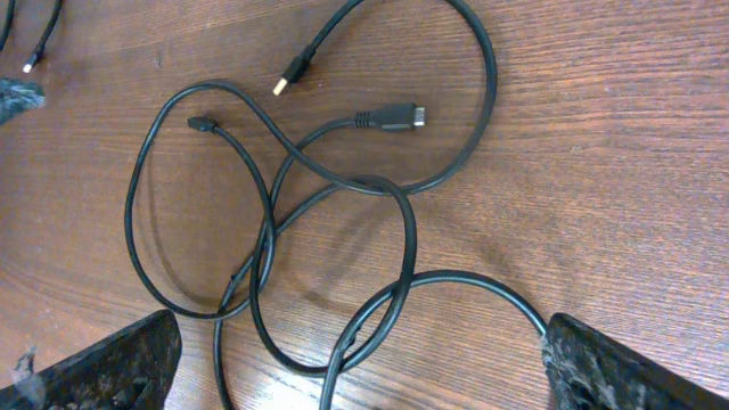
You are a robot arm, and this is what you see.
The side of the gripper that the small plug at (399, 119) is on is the right.
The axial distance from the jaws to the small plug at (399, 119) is 14.2 cm.
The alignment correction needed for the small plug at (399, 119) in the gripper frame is 2.1 cm to the right and 2.7 cm up.
